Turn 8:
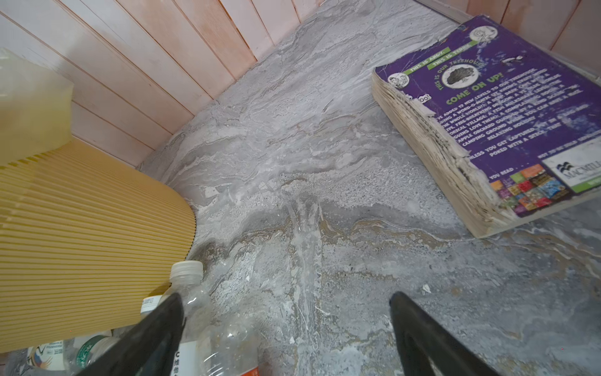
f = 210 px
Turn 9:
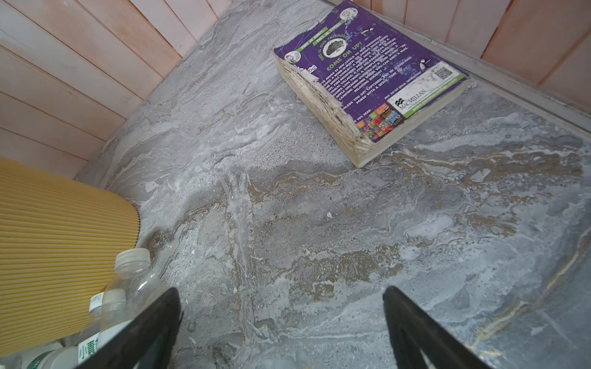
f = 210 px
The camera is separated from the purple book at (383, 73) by 0.227 meters.
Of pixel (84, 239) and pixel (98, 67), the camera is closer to pixel (84, 239).
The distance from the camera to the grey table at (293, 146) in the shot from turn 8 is 0.318 meters.
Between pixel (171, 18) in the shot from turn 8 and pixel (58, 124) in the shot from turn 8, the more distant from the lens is pixel (171, 18) in the shot from turn 8.
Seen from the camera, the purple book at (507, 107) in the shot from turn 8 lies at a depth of 0.185 meters.
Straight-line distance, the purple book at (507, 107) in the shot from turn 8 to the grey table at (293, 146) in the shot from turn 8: 0.228 meters.
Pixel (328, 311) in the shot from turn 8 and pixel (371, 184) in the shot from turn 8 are 0.137 meters apart.
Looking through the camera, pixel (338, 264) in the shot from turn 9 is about 0.214 meters away.
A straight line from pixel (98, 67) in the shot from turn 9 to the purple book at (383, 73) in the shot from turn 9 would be 0.544 meters long.
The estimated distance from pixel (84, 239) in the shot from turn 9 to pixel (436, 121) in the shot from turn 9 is 0.454 meters.
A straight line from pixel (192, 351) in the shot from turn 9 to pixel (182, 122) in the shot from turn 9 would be 0.338 meters long.
